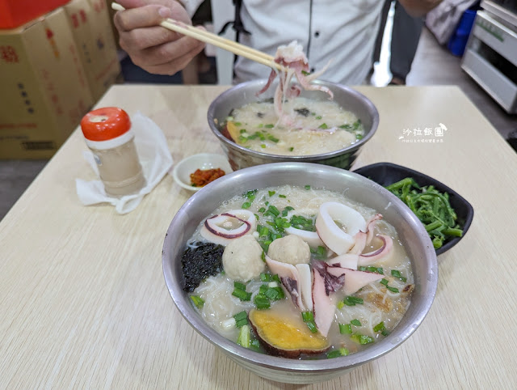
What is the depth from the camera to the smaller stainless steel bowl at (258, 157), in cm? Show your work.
Edge pixels: (207, 122), (379, 121)
Actual size across the line of sight: about 21.3 cm
Size in pixels = sqrt((379 - 207)^2 + (122 - 121)^2) = 172 px
Focal length: about 380 px
Depth = focal length * actual size / size in pixels = 380 * 21.3 / 172 = 47.1 cm
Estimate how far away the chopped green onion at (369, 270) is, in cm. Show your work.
Edge pixels: (358, 267), (383, 272)
Actual size across the line of sight: about 2.1 cm
Size in pixels = sqrt((383 - 358)^2 + (272 - 267)^2) = 25 px
Depth = focal length * actual size / size in pixels = 380 * 2.1 / 25 = 31.9 cm
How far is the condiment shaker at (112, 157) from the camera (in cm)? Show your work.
Edge pixels: (102, 107), (124, 195)
Actual size across the line of sight: about 10.6 cm
Size in pixels = sqrt((124 - 102)^2 + (195 - 107)^2) = 91 px
Depth = focal length * actual size / size in pixels = 380 * 10.6 / 91 = 44.3 cm
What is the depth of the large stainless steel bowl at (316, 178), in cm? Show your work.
Edge pixels: (163, 273), (439, 273)
Actual size across the line of sight: about 22.1 cm
Size in pixels = 439 - 163 = 276 px
Depth = focal length * actual size / size in pixels = 380 * 22.1 / 276 = 30.4 cm
